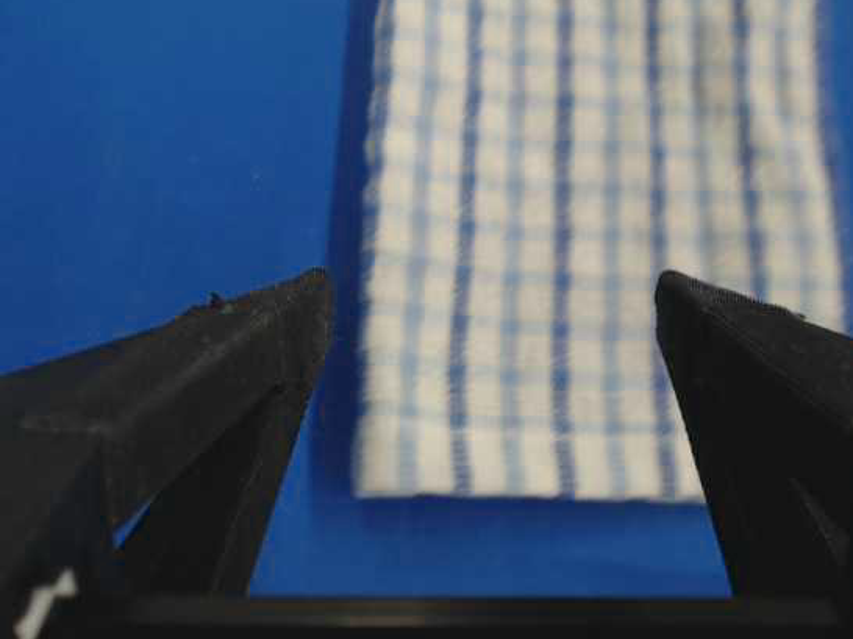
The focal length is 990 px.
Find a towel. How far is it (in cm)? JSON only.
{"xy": [596, 117], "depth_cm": 29.0}
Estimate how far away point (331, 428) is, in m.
0.26
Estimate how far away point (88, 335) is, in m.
0.26
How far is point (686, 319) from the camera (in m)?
0.14
